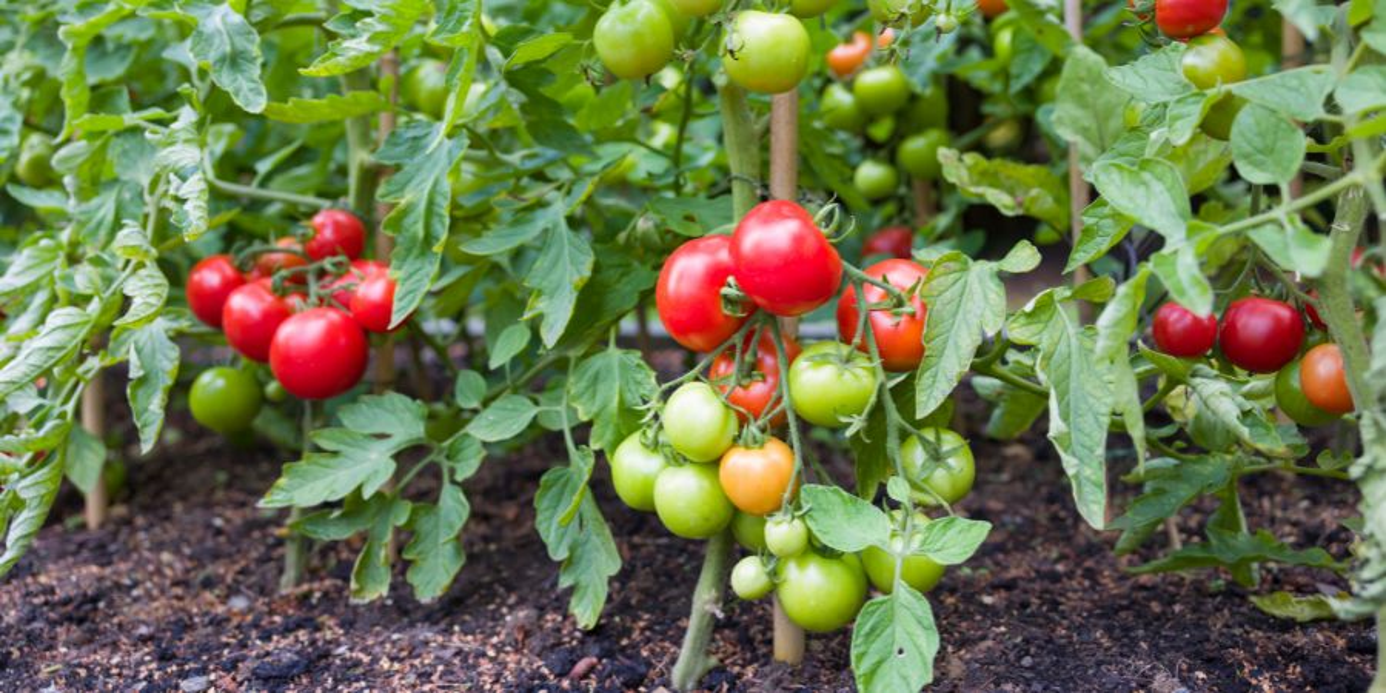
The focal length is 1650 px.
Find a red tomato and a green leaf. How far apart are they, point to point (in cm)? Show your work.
Red tomato: pixel (784, 259), depth ≈ 96.0 cm
Green leaf: pixel (955, 324), depth ≈ 96.8 cm
Difference across the image ≈ 10.7 cm
Depth difference = 96.8 − 96.0 = 0.8 cm
Distance = √(difference across the image² + depth difference²) = √(10.7² + 0.8²) = 10.7 cm
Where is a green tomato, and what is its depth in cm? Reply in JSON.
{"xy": [821, 590], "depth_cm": 99.1}
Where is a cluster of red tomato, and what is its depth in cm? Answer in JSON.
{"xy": [752, 395], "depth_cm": 102.0}
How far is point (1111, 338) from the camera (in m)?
0.857
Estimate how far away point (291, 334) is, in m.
1.197
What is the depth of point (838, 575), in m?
0.995
